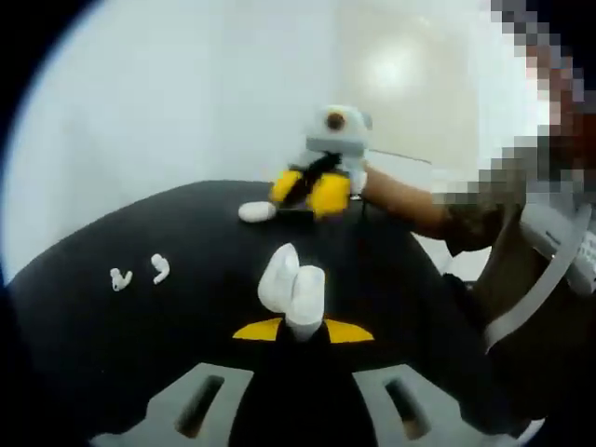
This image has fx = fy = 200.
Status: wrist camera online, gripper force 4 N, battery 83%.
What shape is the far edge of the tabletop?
The far edge of the tabletop is curved.
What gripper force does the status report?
The gripper force is 4 N.
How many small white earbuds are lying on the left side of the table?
Two earbuds.
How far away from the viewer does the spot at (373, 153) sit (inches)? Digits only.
24.4
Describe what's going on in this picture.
A gripper with yellow fingertips is at an open white case over a black table with earbuds on it, while a person holds another yellow-tipped gripper nearby.
